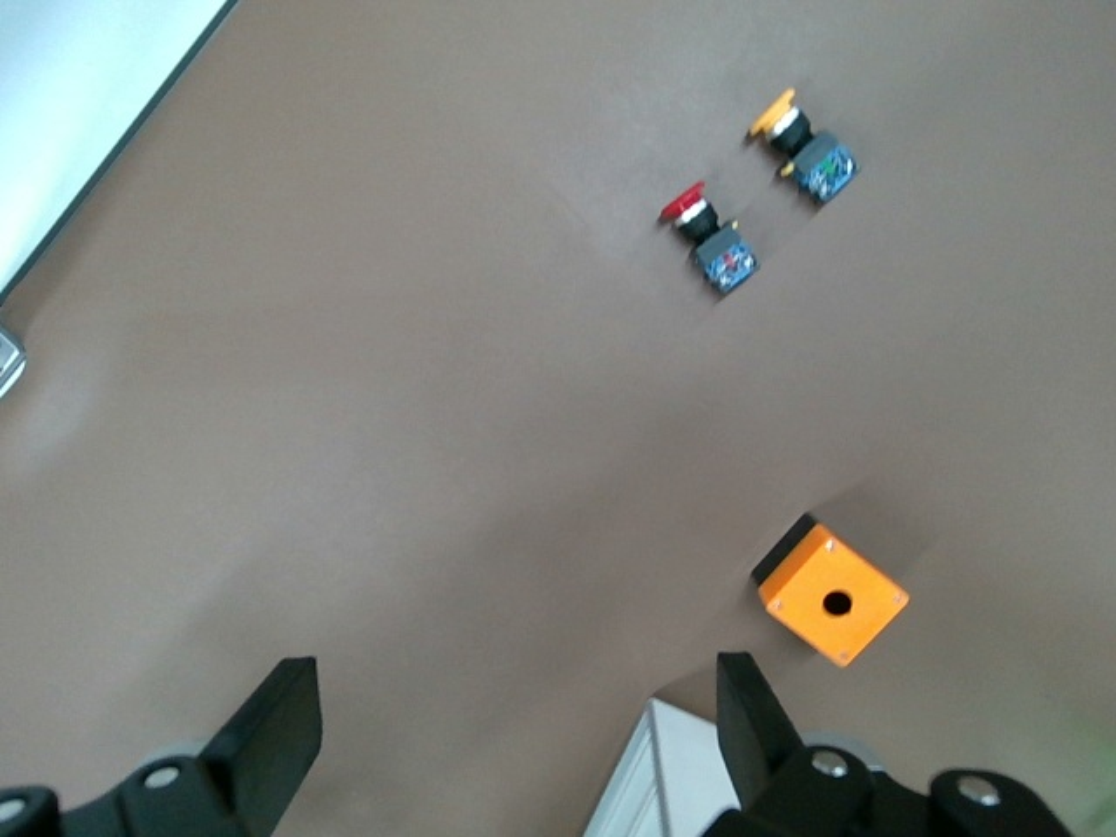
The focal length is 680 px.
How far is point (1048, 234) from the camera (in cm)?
49.7
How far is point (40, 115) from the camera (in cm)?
53.8
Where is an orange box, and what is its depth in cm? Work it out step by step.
Position in the image: (820, 588)
Edges: (794, 631), (856, 554)
Apparent span = √((856 − 794)² + (631 − 554)²) = 99 px
Physical span ≈ 7.4 cm
Depth = focal length × physical span / apparent span = 680 × 7.4 / 99 = 50.8 cm
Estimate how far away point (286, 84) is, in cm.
51.7
